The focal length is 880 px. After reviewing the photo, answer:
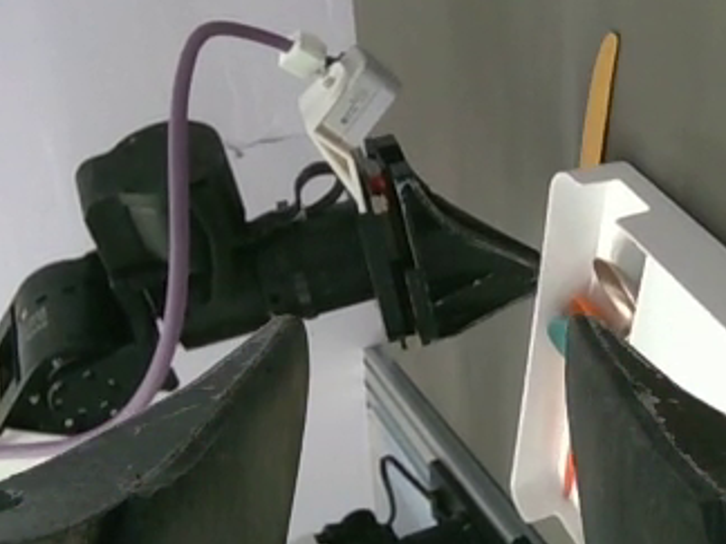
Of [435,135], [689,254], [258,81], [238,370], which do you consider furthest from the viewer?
[258,81]

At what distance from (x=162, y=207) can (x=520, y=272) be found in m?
0.20

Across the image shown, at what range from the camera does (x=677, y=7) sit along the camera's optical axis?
0.38m

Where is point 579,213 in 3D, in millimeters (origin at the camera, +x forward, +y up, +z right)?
(463, 31, 117)

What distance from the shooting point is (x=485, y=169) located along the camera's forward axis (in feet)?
2.02

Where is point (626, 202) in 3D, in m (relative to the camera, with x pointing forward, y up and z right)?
(0.431, 0.035, 0.133)

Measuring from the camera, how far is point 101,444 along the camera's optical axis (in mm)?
93

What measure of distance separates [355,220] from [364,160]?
1.24 inches

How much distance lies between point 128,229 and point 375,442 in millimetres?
690

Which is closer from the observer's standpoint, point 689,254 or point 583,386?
point 583,386

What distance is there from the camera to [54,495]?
79 millimetres

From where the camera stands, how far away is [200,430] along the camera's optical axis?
0.10 meters

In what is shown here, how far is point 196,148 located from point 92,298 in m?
0.10

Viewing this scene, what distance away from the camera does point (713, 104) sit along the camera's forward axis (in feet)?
1.22

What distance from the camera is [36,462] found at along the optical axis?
1.460 feet

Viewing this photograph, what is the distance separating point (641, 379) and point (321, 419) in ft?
3.17

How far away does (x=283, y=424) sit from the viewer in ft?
0.41

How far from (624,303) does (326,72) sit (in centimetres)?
19.6

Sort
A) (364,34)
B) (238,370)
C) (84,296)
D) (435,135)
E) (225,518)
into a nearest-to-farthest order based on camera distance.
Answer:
1. (225,518)
2. (238,370)
3. (84,296)
4. (435,135)
5. (364,34)

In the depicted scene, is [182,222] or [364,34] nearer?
[182,222]

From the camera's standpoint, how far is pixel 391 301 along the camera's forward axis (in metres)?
0.46

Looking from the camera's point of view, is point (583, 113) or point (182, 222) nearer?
point (182, 222)

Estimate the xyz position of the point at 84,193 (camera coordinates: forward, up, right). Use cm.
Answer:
(41.0, 3.6, -12.5)
